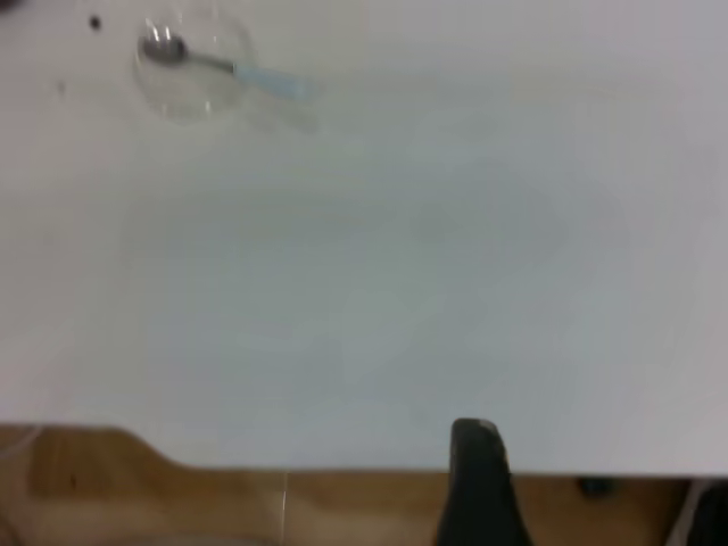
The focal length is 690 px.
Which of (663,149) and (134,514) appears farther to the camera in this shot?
(134,514)

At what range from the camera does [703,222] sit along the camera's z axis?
47.3 cm

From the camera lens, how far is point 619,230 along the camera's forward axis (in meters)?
0.47

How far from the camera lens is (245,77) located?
507 mm

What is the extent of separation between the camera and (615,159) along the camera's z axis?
487mm

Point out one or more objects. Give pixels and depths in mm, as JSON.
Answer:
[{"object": "spoon", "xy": [222, 66], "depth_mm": 502}]

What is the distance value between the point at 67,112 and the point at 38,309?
144 millimetres

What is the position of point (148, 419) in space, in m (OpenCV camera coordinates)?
(-0.135, 0.090, 0.447)

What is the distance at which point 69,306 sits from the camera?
1.536ft

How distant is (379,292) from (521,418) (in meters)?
0.12

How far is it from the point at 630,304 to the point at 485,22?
23.2 centimetres

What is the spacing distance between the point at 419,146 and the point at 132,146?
204 millimetres

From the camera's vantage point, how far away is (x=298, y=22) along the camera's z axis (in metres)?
0.52

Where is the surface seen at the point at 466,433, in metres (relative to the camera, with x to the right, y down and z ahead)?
(0.019, 0.026, 0.118)

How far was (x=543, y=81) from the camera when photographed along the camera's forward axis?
0.50 metres

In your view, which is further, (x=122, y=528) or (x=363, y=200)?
(x=122, y=528)

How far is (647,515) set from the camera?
989mm
